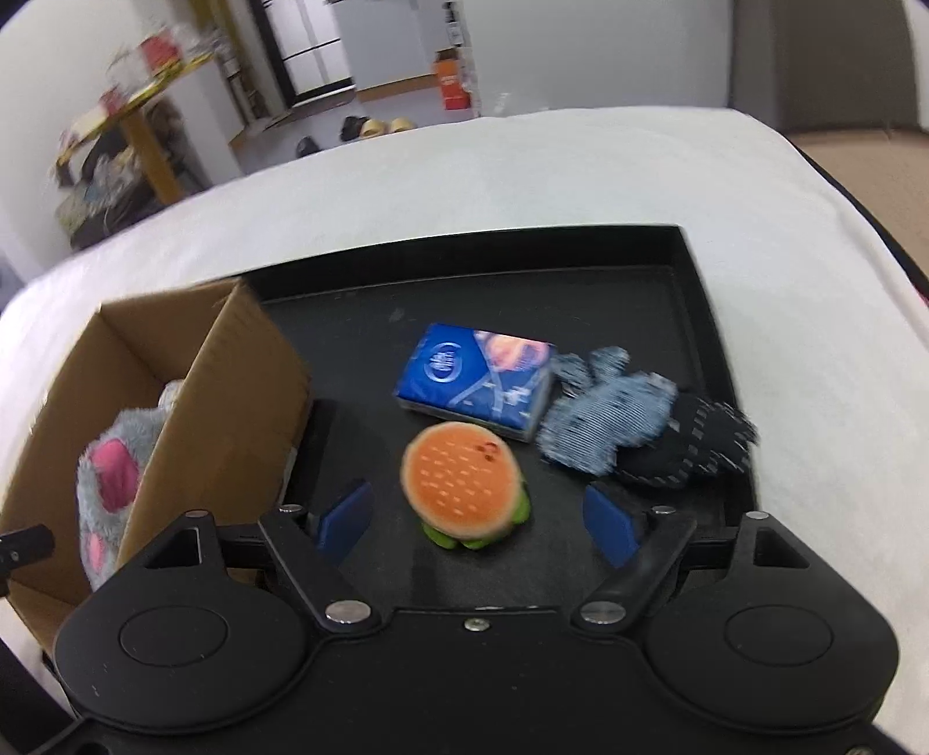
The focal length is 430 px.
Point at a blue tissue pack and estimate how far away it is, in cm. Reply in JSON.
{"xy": [474, 384], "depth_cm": 21.1}
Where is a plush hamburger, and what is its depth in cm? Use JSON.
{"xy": [462, 480], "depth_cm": 17.7}
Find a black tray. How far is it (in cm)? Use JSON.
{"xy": [686, 291], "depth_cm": 23.5}
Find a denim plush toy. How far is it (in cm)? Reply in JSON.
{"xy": [616, 421], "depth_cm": 18.0}
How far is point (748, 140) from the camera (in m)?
0.38
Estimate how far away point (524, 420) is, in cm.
19.8
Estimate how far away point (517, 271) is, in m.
0.28
